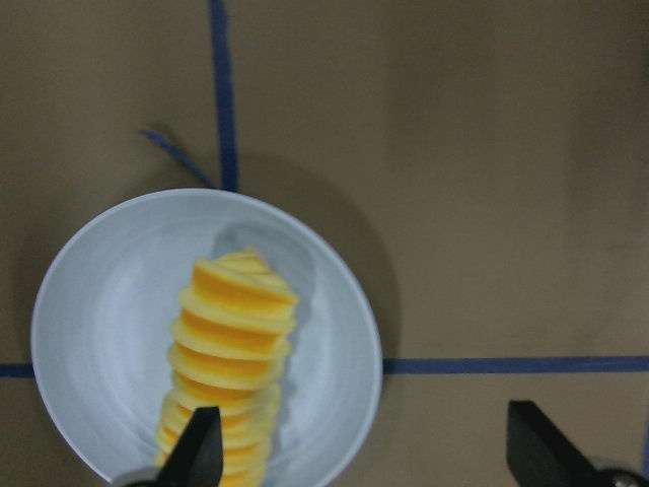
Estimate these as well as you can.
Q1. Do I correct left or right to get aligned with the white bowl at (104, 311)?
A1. Hmm, left.

